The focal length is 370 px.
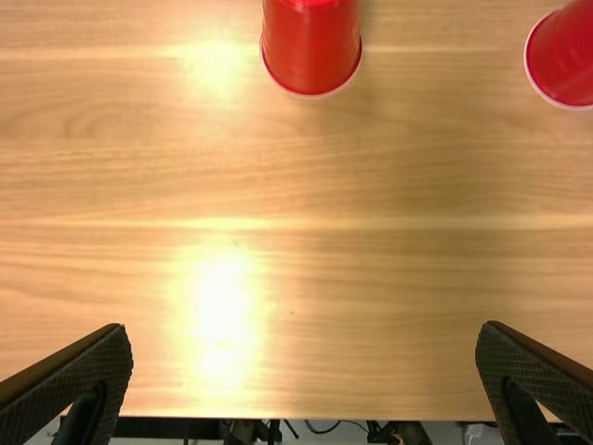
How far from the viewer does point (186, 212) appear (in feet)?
1.124

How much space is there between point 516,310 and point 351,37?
0.281 meters

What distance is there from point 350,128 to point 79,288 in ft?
0.968

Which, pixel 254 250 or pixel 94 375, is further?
pixel 254 250

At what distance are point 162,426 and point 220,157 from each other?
0.260 metres

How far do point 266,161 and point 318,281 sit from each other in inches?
4.76

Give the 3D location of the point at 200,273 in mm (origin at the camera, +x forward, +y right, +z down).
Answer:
(341, -89, 47)

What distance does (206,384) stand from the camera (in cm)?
33.8

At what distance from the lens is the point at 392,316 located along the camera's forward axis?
0.335 metres

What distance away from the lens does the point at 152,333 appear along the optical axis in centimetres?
34.1

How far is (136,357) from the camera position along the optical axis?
0.341m

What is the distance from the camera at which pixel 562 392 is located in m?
0.060

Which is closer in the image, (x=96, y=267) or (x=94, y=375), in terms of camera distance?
(x=94, y=375)

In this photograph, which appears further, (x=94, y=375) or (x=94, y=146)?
(x=94, y=146)

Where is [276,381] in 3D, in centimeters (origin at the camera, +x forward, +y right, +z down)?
(33.7, -1.8, 14.6)

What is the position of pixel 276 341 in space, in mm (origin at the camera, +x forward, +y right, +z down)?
(337, -18, 109)

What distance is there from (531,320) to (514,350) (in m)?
0.320

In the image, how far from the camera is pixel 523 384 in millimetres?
66

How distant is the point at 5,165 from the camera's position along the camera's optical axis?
1.143 ft

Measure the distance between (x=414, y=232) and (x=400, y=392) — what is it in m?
0.146

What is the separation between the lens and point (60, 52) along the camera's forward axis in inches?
13.76
